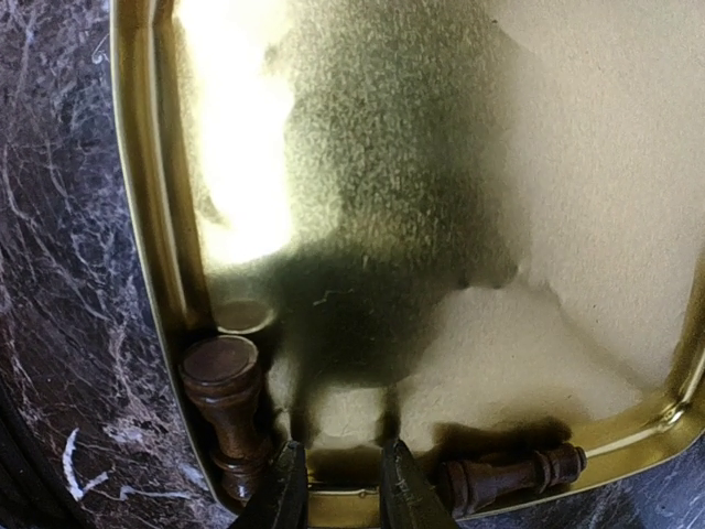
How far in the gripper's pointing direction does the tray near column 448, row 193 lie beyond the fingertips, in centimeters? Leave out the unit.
1.0
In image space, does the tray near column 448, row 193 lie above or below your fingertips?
above
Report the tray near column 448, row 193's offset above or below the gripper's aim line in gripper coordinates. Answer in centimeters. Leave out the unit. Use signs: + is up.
6.9
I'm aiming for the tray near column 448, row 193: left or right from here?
right
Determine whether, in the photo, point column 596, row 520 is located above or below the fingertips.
below
